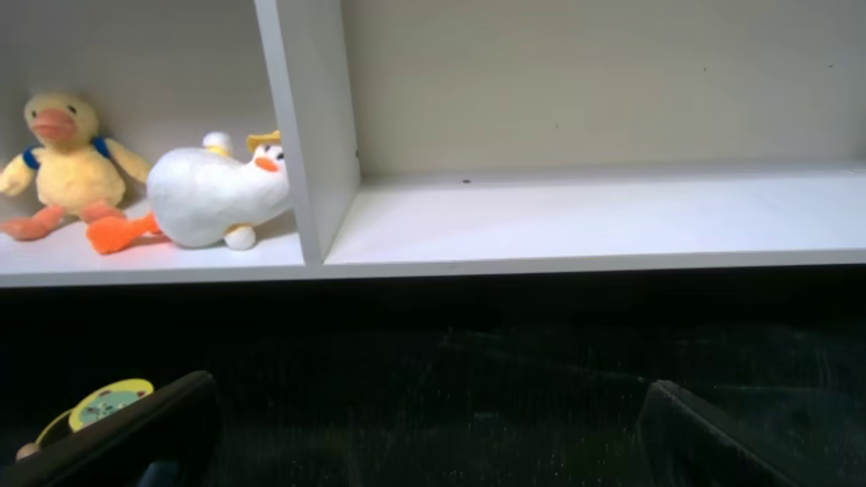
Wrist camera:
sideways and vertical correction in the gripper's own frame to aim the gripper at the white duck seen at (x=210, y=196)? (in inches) 6.5 in to the left, 1.8 in down
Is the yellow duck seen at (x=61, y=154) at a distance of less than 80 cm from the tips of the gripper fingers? yes
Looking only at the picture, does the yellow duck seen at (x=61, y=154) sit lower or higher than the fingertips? higher
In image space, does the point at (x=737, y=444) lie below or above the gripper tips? below
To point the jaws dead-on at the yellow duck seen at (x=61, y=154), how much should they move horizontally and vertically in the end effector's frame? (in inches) 12.9 in to the left, 1.4 in down
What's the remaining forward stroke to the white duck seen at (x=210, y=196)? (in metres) approx. 0.226 m
